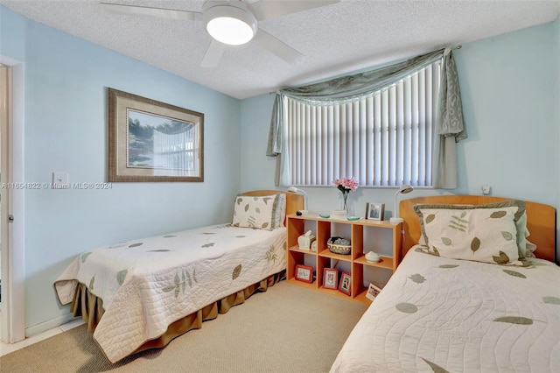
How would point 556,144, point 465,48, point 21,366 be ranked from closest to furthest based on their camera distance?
point 21,366
point 556,144
point 465,48

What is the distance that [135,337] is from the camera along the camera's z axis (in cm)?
156

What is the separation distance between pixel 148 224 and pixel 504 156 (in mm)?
3327

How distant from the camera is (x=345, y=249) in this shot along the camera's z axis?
254 cm

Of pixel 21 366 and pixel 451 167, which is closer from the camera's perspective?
pixel 21 366

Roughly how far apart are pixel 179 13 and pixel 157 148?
1.59 m

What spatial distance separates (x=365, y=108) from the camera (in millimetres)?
2678

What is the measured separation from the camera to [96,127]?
2.23m

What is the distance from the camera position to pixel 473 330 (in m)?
0.91

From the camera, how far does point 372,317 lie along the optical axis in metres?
1.02

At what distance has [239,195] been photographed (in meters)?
3.46

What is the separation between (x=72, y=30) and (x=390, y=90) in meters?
2.86

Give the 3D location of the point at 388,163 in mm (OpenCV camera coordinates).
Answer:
(1106, -237, 2553)

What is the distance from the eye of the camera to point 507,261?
1.65 m

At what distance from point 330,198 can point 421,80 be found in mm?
1478

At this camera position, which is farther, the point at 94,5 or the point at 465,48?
the point at 465,48

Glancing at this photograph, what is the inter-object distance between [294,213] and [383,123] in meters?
1.43

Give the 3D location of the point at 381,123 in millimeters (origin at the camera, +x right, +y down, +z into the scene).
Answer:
(1056, -648, 2584)

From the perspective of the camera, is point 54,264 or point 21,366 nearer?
point 21,366

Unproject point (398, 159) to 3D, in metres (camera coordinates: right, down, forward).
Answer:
(1.19, -0.27, 2.50)

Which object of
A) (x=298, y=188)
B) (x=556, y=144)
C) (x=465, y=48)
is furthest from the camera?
(x=298, y=188)

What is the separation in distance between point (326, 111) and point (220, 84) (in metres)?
1.35

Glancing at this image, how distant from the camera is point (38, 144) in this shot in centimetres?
191
